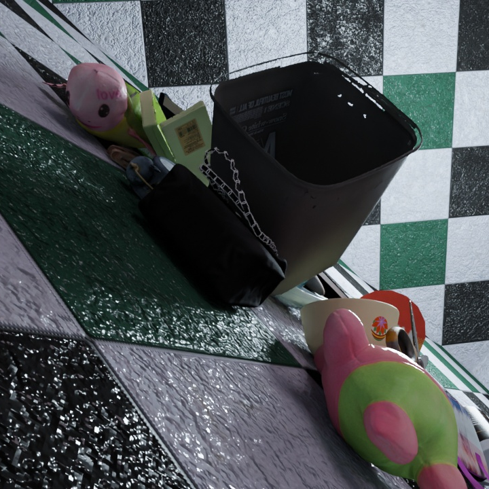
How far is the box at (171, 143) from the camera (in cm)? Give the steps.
Edge pixels: (201, 100), (201, 181)
Actual span: about 11.4 cm
Span in pixels = 181 - 100 = 81 px
Focal length: about 620 px
Distance from the camera = focal length * actual span / span in pixels = 620 * 11.4 / 81 = 87.3 cm
